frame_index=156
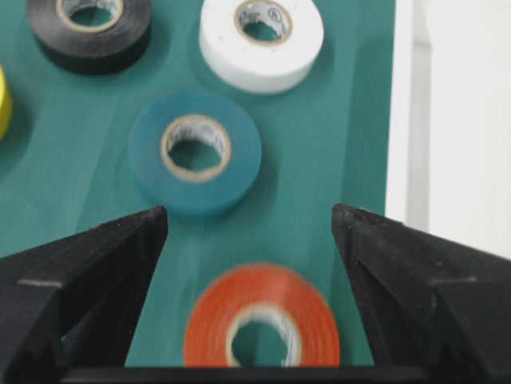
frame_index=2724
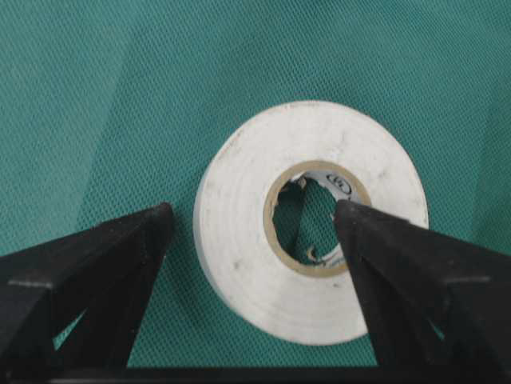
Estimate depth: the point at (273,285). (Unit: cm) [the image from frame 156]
About 25.6 cm from the camera.
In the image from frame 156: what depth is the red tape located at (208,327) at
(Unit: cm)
I'd estimate 24.3 cm.
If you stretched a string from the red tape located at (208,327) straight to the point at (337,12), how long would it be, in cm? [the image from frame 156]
It's about 23.2 cm.
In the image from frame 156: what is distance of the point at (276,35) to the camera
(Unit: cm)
Estimated at 33.4 cm.
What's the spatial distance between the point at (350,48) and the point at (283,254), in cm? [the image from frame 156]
I'd say 15.2 cm.
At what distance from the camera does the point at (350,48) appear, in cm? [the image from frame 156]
Around 34.5 cm.
